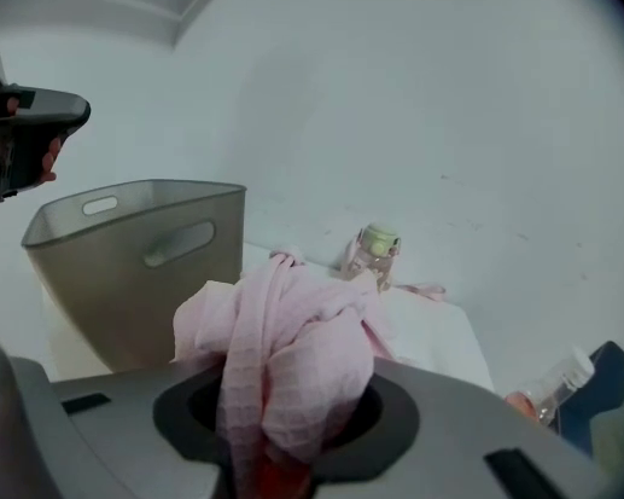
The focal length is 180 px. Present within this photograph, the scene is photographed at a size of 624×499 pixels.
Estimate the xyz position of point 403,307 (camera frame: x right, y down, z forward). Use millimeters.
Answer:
(235, 144, 432)

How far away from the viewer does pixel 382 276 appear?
0.363 meters

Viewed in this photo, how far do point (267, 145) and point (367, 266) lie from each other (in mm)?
433

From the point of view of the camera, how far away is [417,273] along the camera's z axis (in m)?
0.489

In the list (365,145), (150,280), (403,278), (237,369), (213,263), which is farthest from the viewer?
(403,278)

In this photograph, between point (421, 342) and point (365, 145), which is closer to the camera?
point (421, 342)

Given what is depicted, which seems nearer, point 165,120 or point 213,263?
point 213,263

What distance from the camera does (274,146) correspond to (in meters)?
0.482

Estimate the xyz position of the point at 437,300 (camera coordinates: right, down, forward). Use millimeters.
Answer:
(368, 142, 475)

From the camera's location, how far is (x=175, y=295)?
14.9cm

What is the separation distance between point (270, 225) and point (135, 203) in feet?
1.272

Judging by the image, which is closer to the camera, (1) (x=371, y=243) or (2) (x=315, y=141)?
(1) (x=371, y=243)

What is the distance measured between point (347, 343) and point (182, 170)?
33.28 inches

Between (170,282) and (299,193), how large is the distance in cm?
43.0

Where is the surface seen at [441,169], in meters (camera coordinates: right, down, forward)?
(0.314, -0.192, 0.383)

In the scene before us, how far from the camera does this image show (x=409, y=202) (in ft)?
1.426

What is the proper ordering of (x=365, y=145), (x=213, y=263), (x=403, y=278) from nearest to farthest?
(x=213, y=263) → (x=365, y=145) → (x=403, y=278)

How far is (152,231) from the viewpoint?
110 mm

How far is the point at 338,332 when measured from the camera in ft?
0.245

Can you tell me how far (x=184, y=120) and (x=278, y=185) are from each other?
0.501m

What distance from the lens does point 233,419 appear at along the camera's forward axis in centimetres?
5.7

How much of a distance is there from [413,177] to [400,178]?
0.108 ft

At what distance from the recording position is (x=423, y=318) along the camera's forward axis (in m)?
0.404
